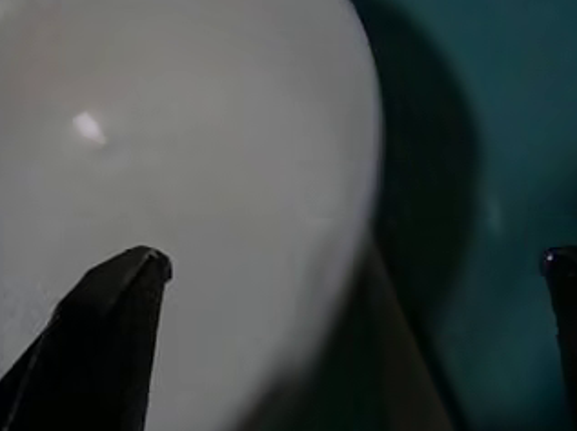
[INFO] the white bowl at x=60, y=226 z-depth: 18.9 centimeters.
[INFO] the surface at x=141, y=293 camera distance: 9.6 centimeters.
[INFO] the surface at x=166, y=30 range from camera: 17.4 centimeters.
[INFO] z offset the surface at x=426, y=308 from the surface at x=124, y=293: 5.1 centimeters.
[INFO] range the white bowl at x=60, y=226 to the surface at x=166, y=30: 5.7 centimeters.
[INFO] the surface at x=426, y=308 → the surface at x=42, y=37 length: 11.4 centimeters.
